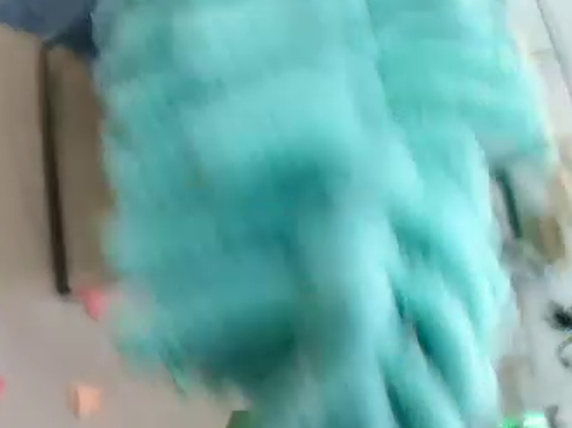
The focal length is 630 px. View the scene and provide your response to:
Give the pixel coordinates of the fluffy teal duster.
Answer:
(304, 160)

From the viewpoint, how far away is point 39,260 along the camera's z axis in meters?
0.430

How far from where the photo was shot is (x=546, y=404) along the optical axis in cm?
289.3

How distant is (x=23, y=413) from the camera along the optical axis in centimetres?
38.0

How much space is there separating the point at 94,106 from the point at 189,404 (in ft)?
0.905

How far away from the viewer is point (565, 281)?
3.171 m

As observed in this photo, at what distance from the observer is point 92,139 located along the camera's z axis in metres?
0.516

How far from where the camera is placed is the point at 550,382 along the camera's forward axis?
290.5cm

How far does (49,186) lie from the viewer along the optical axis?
1.499 feet

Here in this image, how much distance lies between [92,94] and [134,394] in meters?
0.261

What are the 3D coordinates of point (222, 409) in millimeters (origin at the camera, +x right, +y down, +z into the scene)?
(-59, 184, 568)

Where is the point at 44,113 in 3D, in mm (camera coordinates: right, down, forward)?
(-192, -82, 471)

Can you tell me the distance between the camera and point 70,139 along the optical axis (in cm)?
49.3
